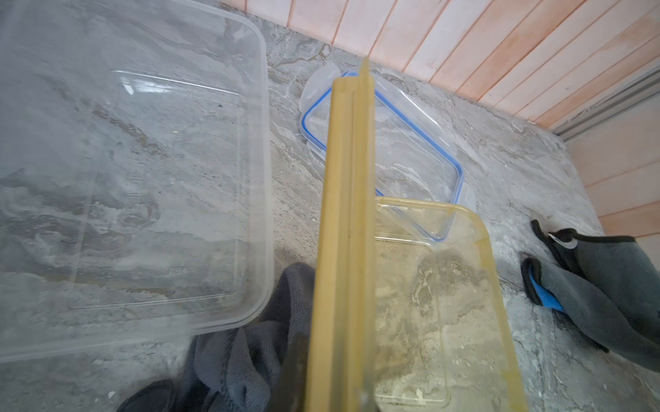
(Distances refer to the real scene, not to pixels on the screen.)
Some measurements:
range point (x=268, y=78) to point (x=361, y=33):
19.7cm.
range to the amber lunch box:
26.6cm.
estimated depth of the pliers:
Pliers not visible.
